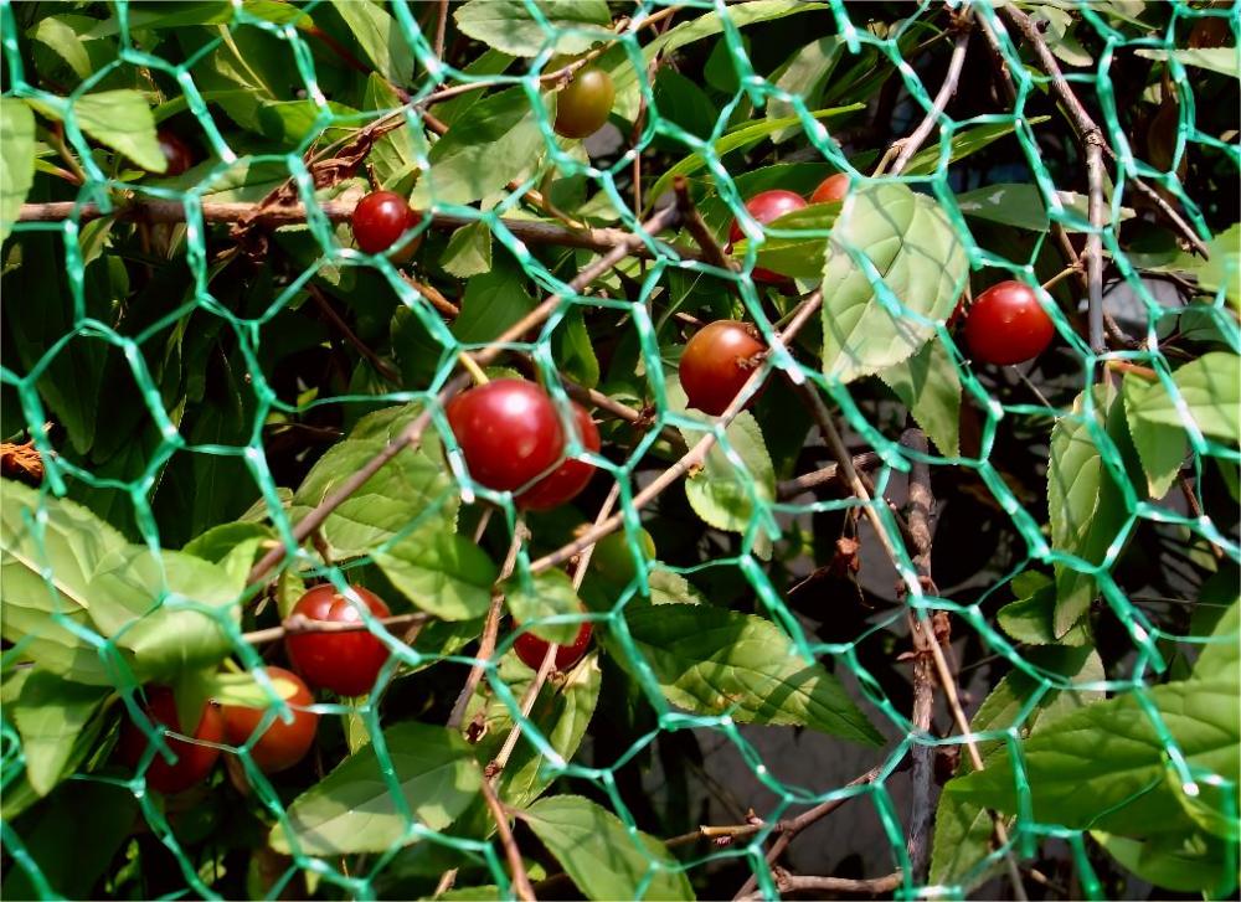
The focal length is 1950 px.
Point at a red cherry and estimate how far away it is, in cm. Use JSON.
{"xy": [506, 432], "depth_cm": 22.4}
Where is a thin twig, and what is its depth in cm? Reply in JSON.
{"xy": [335, 214], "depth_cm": 27.1}
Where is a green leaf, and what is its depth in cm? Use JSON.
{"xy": [740, 671], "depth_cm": 26.1}
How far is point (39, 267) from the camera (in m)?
0.286
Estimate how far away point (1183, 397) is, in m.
0.244
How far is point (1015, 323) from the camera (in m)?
0.269
